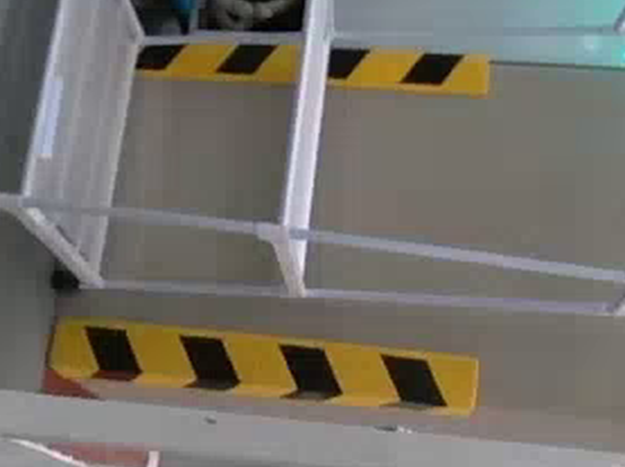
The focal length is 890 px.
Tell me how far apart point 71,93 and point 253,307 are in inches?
20.17

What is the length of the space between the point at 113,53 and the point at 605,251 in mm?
1032

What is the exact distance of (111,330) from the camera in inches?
65.16

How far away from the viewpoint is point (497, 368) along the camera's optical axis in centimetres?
156.8

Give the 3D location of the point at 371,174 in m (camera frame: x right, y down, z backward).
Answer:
(0.112, -0.110, -1.736)

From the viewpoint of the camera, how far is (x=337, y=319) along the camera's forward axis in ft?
5.339

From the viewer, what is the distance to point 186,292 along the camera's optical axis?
1672 mm

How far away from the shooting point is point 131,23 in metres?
1.856

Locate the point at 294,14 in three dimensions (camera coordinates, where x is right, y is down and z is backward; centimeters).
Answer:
(-3.9, -45.6, -191.9)

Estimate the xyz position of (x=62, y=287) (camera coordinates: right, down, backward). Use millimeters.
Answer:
(-504, 110, -1768)

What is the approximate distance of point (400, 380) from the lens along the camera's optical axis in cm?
157.6

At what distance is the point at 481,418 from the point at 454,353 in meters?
0.146

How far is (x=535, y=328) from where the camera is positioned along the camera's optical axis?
5.210 feet

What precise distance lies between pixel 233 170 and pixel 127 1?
1.331ft

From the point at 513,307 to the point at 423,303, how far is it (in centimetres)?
14.9

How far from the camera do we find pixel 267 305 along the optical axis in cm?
164.9

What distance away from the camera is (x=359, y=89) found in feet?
5.956

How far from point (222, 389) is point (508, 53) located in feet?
2.890
